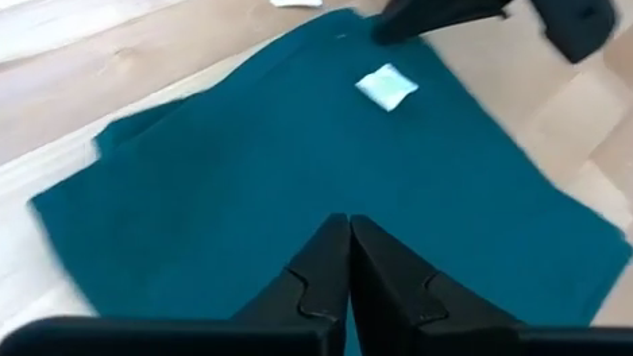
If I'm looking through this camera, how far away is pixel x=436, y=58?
Its depth is about 0.301 metres.

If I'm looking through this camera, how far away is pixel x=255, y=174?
Its depth is about 0.227 metres.

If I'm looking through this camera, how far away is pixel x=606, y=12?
Its depth is about 0.187 metres.

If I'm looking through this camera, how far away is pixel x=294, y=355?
Its depth is about 0.036 metres.

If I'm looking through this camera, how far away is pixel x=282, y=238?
Its depth is about 0.219 metres.

